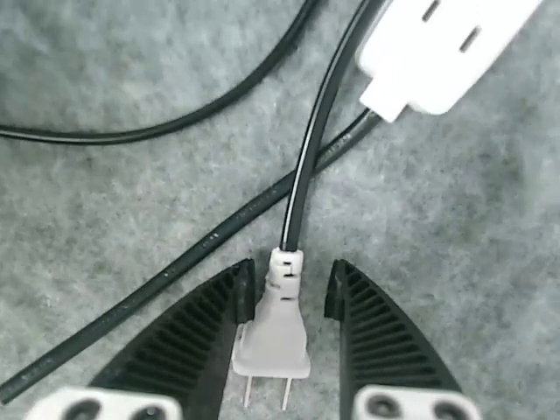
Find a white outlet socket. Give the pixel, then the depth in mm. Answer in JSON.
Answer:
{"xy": [446, 48], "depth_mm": 104}

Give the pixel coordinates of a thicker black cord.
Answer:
[175, 267]

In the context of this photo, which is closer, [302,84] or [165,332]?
[165,332]

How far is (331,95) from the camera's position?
11.6 centimetres

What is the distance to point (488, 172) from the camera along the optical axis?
0.13 meters

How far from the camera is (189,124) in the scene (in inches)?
4.78

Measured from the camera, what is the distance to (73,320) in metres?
0.13

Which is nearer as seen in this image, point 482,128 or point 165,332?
point 165,332

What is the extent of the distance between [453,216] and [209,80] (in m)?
0.09

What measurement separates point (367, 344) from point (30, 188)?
0.352 ft

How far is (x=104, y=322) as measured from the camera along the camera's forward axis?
13.0 cm

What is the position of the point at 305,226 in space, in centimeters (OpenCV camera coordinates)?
(1.0, 0.7, 13.1)

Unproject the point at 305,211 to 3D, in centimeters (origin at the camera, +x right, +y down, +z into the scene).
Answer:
(1.0, 0.2, 13.0)

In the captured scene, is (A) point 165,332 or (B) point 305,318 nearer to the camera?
(A) point 165,332

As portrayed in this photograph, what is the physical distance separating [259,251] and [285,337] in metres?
0.03

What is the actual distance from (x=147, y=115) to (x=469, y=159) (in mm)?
104

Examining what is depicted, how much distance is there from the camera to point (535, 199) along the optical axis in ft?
0.44

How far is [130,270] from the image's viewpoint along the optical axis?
0.13m

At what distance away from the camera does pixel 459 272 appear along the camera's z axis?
13.8 cm
